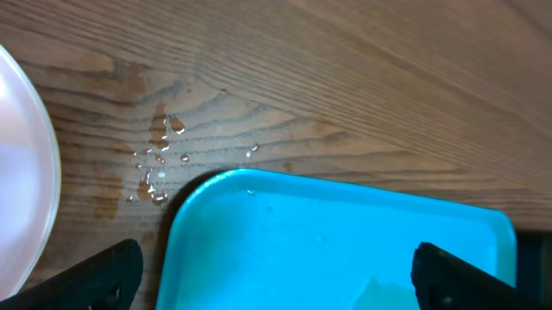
Prompt: Give the along-axis distance from the fingertip plane to the turquoise tray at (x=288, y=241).
Response: Roughly 9.2 centimeters

Prompt: Compute the x-y correction (end-effector frame, no approach) needed to point the gripper at the white plate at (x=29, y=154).
Response: Left by 12.4 centimeters; up by 1.1 centimeters

Prompt: Work out how far the white plate is from the camera's viewpoint.
Response: Roughly 14.0 centimeters

Prompt: What's the horizontal offset of the turquoise tray from the tool tip in this view?
Response: Right by 0.9 centimeters

